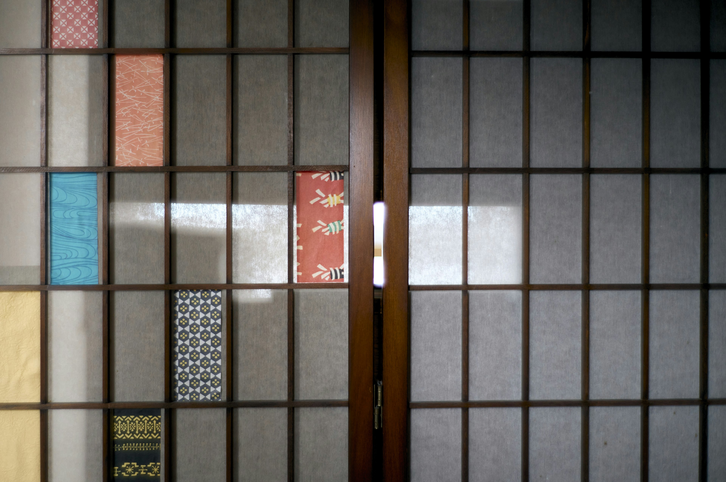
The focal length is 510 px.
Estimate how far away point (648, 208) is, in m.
1.025
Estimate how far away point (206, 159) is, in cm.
100.2
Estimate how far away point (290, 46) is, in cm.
99.9
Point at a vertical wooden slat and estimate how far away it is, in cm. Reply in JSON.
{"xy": [229, 258], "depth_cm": 100.3}
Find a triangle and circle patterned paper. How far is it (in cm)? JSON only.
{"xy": [198, 345], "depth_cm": 99.9}
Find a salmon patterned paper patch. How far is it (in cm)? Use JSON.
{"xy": [320, 227], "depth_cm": 101.0}
